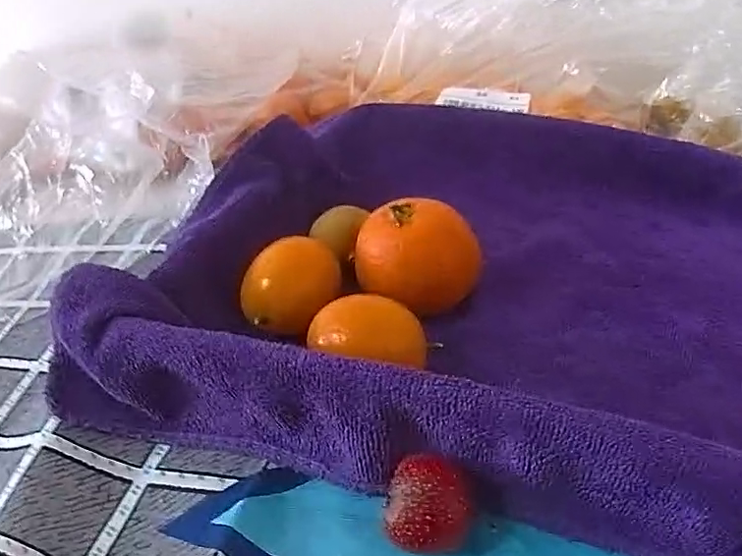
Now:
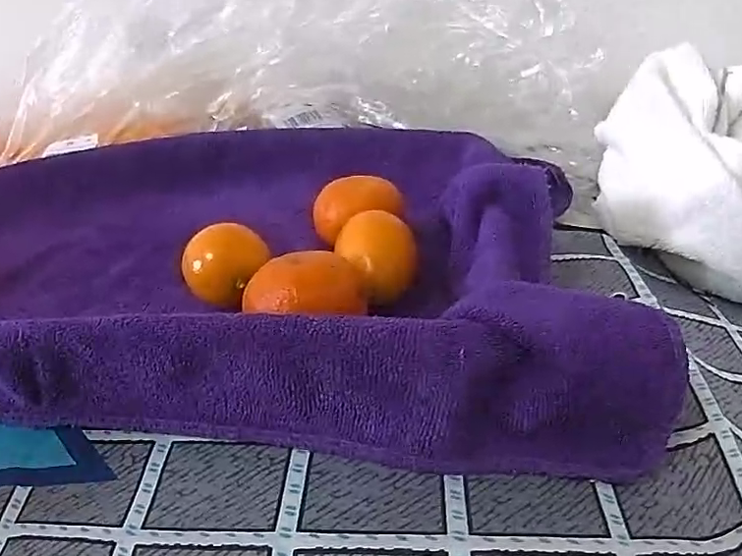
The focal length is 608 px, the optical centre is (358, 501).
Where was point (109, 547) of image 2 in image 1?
out of view
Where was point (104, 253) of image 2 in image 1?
[637, 283]
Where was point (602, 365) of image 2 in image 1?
out of view
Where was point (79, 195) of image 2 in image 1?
[534, 173]
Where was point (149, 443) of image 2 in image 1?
out of view
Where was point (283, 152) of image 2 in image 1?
out of view
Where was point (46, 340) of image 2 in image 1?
out of view
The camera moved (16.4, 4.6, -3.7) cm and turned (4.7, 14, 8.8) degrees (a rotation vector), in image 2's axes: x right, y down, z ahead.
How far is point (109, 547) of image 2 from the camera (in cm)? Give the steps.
In image 1: out of view, so can't triangulate
Depth by eye: about 14.9 cm
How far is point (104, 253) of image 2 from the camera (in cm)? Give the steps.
In image 1: (637, 283)
Lens distortion: too large to triangulate
Depth by eye: about 26.1 cm
